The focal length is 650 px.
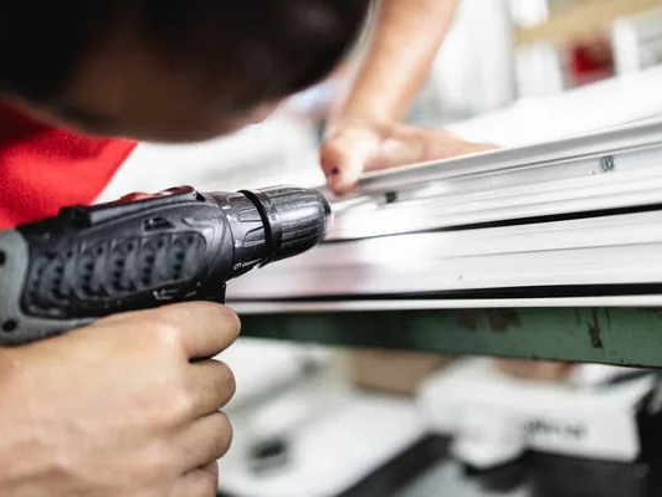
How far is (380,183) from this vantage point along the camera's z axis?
567mm

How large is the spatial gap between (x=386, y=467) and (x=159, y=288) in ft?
2.86

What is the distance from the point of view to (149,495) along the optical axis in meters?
0.40

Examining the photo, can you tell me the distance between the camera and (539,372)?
108cm

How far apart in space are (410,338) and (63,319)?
0.31m

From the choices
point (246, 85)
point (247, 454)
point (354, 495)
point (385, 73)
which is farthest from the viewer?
point (247, 454)

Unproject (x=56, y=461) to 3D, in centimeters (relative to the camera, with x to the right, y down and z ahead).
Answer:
(-16, 13, 39)

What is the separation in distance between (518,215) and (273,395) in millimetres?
1274

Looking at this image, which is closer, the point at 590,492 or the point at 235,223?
the point at 235,223

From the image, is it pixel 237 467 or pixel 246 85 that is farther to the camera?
pixel 237 467

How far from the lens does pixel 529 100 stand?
3.33 ft

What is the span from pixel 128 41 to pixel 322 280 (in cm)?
38

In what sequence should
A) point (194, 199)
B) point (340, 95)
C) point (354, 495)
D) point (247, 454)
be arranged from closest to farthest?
point (194, 199)
point (354, 495)
point (247, 454)
point (340, 95)

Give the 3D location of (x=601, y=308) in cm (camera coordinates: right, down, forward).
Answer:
(20, 4, 48)

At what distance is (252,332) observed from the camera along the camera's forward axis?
2.40ft

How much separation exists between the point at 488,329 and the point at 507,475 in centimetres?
58

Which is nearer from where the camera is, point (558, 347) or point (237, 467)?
point (558, 347)

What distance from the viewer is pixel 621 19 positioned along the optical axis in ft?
4.44

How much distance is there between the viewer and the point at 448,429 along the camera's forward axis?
118cm

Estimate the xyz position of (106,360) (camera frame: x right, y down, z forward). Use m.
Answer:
(-0.13, 0.07, 0.38)

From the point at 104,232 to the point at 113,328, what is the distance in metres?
0.06

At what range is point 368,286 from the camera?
1.89 ft

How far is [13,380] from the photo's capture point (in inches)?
15.0
